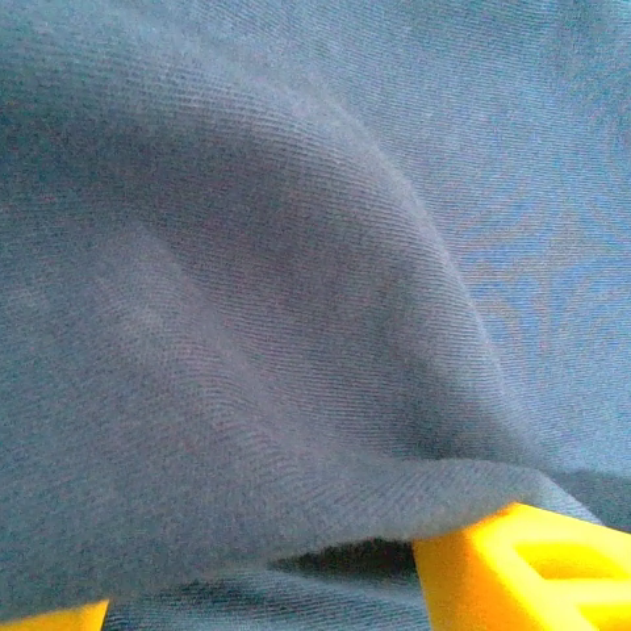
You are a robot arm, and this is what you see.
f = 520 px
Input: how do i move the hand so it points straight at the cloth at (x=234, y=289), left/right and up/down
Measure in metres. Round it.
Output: 0.00 meters left / 0.04 meters up.
